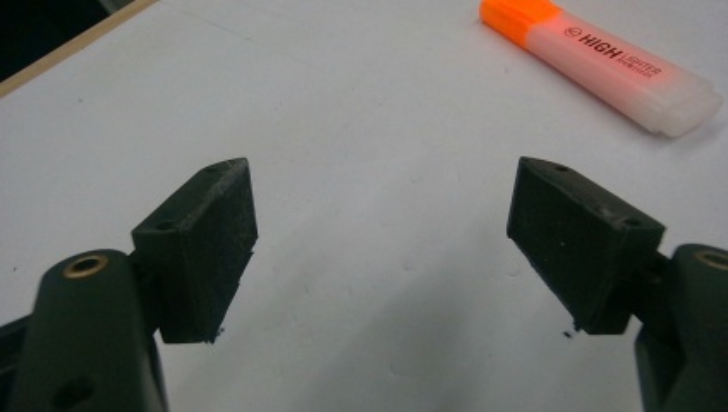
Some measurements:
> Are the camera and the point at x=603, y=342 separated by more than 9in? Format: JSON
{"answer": false}
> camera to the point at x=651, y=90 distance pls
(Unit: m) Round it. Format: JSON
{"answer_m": 0.14}
